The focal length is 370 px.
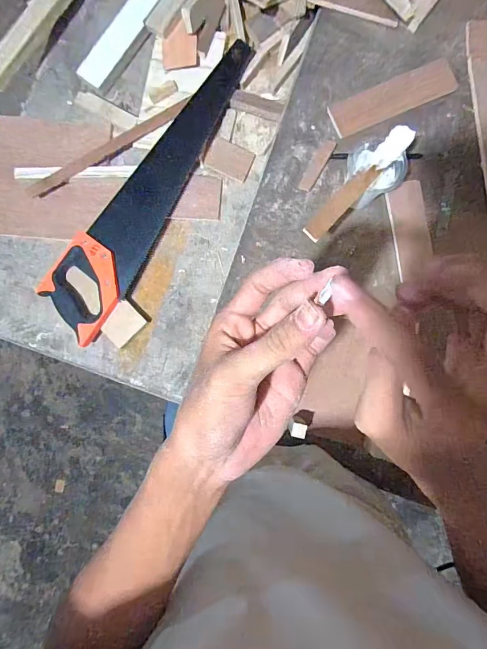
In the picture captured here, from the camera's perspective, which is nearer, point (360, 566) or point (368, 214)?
point (360, 566)

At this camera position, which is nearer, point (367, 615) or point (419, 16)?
point (367, 615)

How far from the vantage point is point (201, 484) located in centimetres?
23.6

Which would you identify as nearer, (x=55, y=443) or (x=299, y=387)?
(x=299, y=387)

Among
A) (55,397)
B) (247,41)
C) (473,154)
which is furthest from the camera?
(55,397)

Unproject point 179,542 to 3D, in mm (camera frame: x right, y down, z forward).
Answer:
(-45, 154, 258)

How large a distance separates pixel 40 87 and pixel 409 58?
0.58m

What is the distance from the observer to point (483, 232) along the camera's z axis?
53.4cm

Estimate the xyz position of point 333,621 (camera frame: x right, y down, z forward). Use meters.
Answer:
(0.058, 0.192, 0.236)

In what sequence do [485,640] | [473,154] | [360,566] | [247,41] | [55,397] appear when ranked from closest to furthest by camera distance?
[485,640] → [360,566] → [473,154] → [247,41] → [55,397]

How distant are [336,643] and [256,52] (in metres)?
0.74

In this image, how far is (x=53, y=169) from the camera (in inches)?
23.15

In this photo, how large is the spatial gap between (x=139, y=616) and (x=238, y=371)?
24.6cm

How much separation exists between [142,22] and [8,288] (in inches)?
19.13

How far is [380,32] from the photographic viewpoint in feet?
1.80

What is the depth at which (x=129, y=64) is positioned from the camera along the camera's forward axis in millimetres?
603

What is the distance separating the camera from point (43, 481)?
1440 mm

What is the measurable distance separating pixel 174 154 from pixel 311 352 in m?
0.48

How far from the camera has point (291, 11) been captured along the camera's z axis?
0.59 m

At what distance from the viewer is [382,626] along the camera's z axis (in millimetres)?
232

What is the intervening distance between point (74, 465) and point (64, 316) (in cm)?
108.2

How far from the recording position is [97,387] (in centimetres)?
141.1

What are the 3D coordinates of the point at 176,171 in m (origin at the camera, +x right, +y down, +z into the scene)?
(-0.108, -0.246, 0.587)
